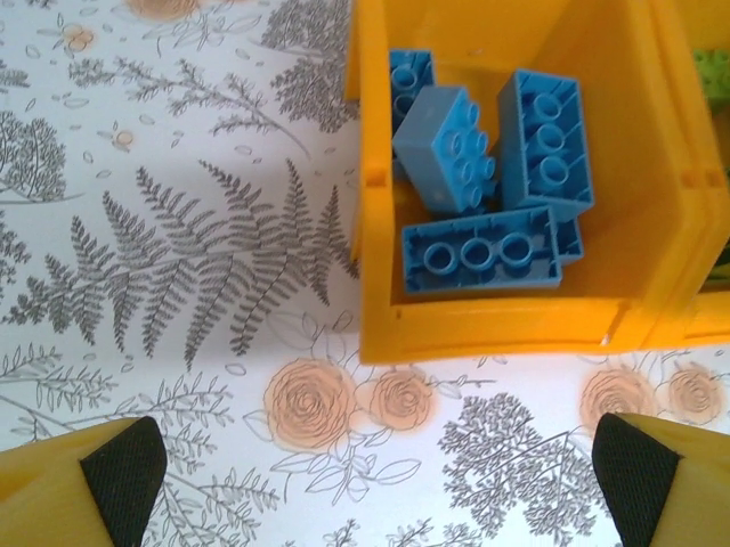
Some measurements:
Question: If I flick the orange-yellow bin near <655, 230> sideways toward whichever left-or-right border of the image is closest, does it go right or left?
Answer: right

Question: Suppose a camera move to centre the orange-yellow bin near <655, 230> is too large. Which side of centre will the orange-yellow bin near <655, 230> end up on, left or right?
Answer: left

